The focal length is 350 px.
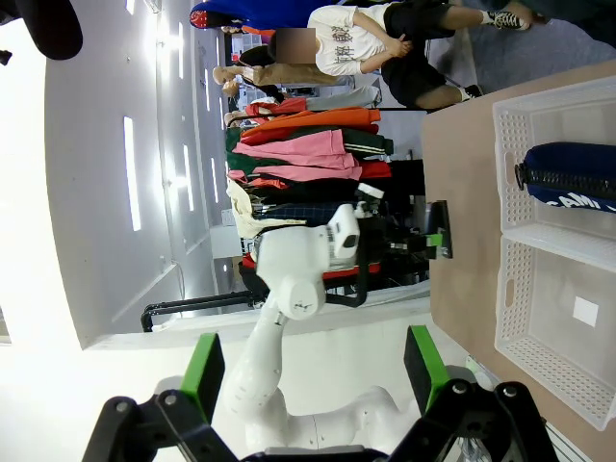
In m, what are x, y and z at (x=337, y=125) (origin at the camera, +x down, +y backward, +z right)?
(-0.590, -1.816, 0.150)

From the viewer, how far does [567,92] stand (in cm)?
33.3

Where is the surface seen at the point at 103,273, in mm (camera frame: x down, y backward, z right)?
(285, -2256, -1517)

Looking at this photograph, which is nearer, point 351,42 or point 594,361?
point 594,361

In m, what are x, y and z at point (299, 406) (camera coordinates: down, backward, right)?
(1.002, -1.874, -0.056)

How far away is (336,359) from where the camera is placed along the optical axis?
1887mm

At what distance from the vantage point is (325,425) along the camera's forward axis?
32.89 inches

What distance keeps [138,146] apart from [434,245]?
338.4cm

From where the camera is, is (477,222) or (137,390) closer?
(477,222)

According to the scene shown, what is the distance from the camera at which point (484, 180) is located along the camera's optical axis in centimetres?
65.4

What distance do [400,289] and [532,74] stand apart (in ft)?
5.503

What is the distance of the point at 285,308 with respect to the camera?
0.609m

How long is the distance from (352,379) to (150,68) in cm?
399.9

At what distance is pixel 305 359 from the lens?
186.6 cm

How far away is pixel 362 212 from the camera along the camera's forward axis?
60.0 cm

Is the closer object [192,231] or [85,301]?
[85,301]

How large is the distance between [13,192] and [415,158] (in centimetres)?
296.7

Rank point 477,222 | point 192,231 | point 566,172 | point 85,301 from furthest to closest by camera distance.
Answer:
point 192,231
point 85,301
point 477,222
point 566,172

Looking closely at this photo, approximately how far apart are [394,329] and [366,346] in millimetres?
190

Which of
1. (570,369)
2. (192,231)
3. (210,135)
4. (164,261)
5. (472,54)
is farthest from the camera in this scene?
(210,135)

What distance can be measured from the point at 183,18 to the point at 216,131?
2.202 metres

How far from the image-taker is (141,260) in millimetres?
3007

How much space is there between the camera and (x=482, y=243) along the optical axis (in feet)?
2.254
